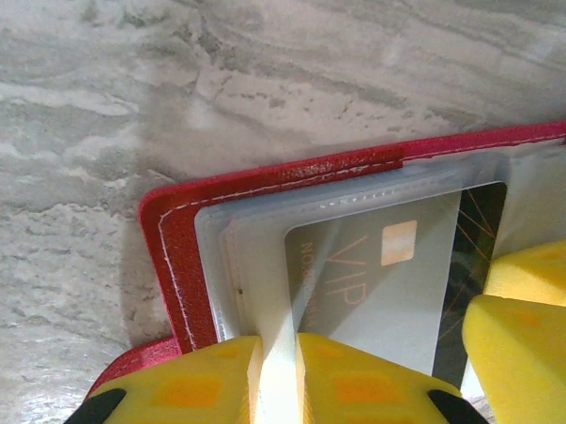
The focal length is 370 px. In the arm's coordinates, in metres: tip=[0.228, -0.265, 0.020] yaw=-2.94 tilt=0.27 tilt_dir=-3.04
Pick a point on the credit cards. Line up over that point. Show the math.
Credit cards: at (378, 280)
Spot straight below the gripper: (275, 353)
Gap right in the image ≈ 0.026 m
Gap up in the image ≈ 0.018 m
Image right, in the arm's axes = (cos(yaw), sin(yaw)) = (cos(-2.94), sin(-2.94)) = (-0.980, -0.200)
Image up, in the arm's axes = (-sin(yaw), cos(yaw)) = (0.200, -0.980)
Move = gap right · image right + gap up · image up = 0.026 · (-0.980, -0.200) + 0.018 · (0.200, -0.980) = (-0.022, -0.023) m
Target = tip + move = (0.228, -0.265) + (-0.022, -0.023) = (0.206, -0.288) m
Length of the move = √((-0.022)² + (-0.023)²) = 0.032 m
Lined up before the move (within 0.02 m)? 0.032 ≥ 0.02, so no
